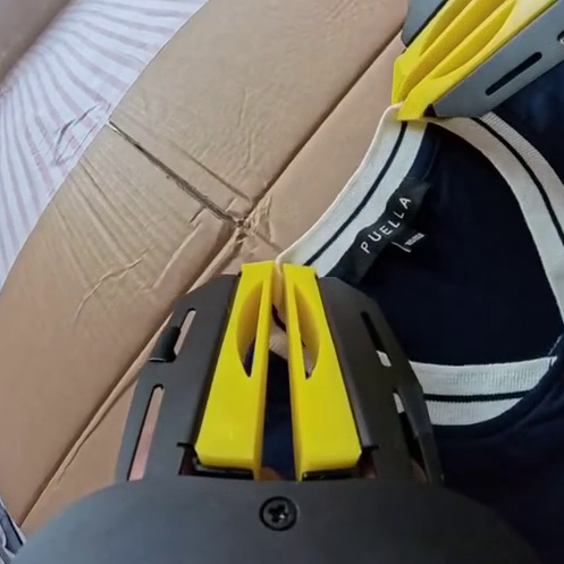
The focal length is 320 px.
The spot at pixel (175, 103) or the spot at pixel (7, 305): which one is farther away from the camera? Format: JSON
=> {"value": "spot at pixel (7, 305)"}
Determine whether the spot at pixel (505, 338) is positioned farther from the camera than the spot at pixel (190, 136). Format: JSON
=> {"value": false}
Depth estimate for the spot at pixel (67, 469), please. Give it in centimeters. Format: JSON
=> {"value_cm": 31.8}
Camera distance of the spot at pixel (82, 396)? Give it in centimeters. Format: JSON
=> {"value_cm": 32.8}
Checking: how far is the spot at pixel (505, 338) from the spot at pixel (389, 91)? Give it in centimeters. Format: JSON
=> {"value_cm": 24.4}
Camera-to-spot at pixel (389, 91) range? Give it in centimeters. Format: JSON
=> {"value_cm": 27.0}
